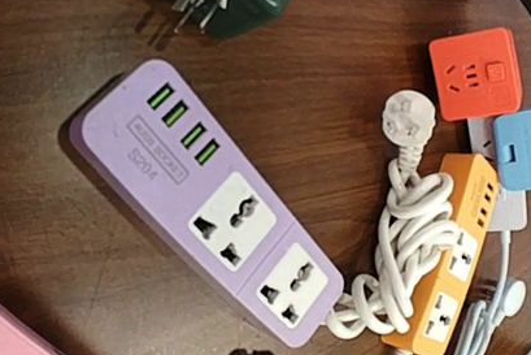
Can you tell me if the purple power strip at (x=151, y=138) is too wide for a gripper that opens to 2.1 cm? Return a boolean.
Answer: True
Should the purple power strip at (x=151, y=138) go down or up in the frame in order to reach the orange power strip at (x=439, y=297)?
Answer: down
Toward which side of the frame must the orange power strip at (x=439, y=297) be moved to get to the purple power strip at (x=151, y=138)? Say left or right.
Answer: left
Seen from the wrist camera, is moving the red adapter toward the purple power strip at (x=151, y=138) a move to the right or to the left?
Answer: left
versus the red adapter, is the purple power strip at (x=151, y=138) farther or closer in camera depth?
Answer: closer
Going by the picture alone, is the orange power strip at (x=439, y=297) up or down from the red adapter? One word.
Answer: down
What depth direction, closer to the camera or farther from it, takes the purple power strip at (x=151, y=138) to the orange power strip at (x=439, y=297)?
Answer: farther
